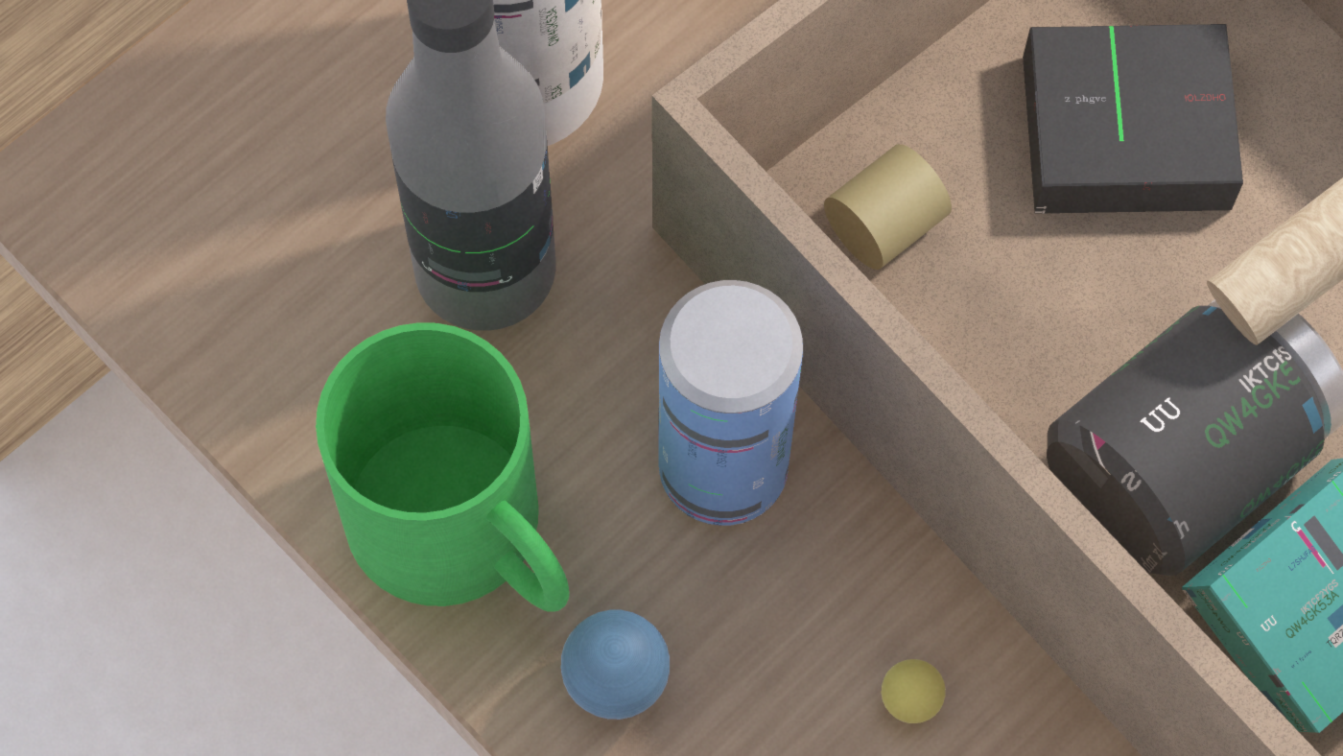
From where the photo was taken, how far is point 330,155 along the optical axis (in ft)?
4.037

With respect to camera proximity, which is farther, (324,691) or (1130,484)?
(324,691)

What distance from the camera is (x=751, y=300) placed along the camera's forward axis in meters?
1.060

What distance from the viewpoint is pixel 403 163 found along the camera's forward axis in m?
1.079

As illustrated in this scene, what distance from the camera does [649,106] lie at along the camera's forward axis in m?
1.240

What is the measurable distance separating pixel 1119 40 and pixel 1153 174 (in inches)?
2.51

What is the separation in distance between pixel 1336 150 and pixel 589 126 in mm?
321

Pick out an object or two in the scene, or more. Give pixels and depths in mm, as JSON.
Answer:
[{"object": "bottle", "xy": [472, 169], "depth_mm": 1066}, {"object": "ball", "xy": [615, 664], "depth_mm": 1103}]

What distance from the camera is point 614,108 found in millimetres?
1240

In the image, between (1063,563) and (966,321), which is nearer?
(1063,563)

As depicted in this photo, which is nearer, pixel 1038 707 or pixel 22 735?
pixel 1038 707

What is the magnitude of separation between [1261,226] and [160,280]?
1.529ft

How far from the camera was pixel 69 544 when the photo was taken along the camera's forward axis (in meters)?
2.009

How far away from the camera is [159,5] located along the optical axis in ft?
5.716

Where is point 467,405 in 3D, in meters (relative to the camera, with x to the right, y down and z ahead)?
(-0.082, 0.011, 1.153)

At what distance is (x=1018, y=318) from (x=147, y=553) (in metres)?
0.967

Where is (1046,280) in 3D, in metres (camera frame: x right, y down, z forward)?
(0.158, -0.041, 1.207)

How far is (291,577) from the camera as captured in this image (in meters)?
2.001
